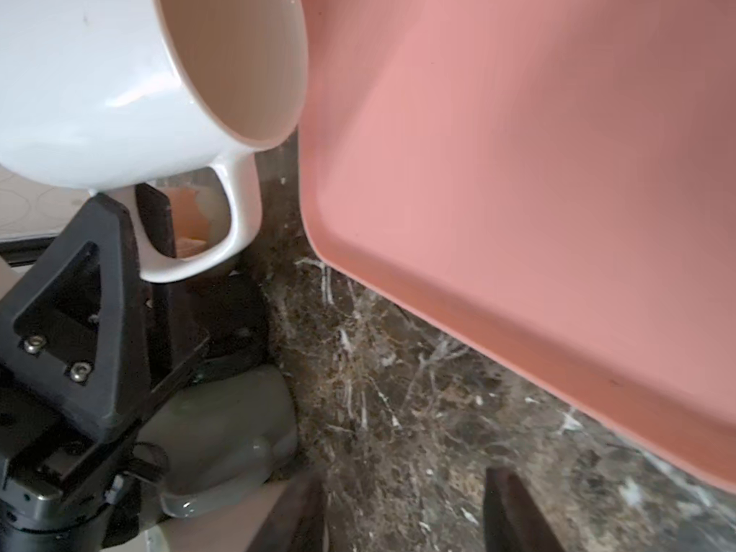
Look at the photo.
the pink tray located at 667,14 observed depth: 13.2cm
lateral correction for the pink tray: Right 7.3cm
shift to point the jaws at the white mug located at 104,16: Left 7.8cm; up 7.4cm
forward end effector travel left to the white mug located at 104,16: 7.7cm
wrist frame vert delta from the tool axis to the pink tray: Up 7.5cm
